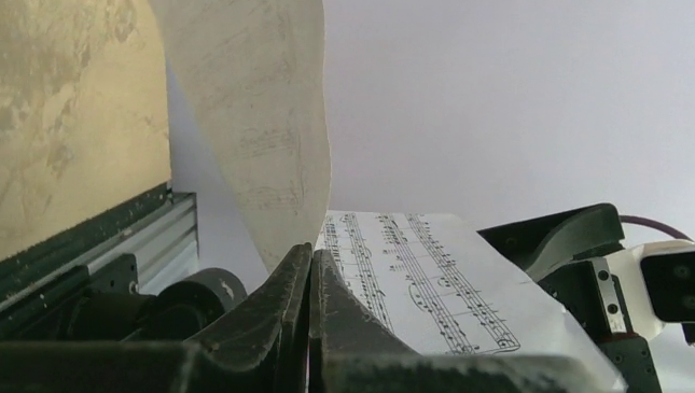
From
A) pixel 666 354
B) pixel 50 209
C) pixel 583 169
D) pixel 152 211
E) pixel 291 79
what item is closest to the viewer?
pixel 291 79

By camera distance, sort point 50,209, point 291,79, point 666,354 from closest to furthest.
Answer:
1. point 291,79
2. point 50,209
3. point 666,354

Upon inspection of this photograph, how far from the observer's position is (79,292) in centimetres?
39.0

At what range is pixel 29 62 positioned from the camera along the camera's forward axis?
0.330m

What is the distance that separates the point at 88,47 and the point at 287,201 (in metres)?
0.343

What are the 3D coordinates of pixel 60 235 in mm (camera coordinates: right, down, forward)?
(-238, 32, 378)

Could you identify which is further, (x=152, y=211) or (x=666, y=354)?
(x=666, y=354)

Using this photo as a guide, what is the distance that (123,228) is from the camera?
1.603ft

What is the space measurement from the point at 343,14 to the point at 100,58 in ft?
1.006

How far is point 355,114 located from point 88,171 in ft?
1.109

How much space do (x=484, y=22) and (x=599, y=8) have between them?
0.145 meters

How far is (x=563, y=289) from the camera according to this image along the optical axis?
0.285m

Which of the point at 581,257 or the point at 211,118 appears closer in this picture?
the point at 211,118

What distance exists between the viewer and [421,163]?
64.0 cm

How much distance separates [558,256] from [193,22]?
0.703 ft

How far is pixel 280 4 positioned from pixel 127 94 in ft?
1.267

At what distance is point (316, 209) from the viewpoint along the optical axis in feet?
0.514

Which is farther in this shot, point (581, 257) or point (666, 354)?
point (666, 354)

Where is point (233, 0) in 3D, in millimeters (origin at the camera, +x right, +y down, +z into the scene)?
(-42, -72, 168)

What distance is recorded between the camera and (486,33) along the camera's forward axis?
1.968 feet

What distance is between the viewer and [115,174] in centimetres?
46.0

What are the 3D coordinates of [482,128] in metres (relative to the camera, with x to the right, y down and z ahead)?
(0.181, -0.091, 0.626)

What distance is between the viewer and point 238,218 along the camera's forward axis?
0.676m
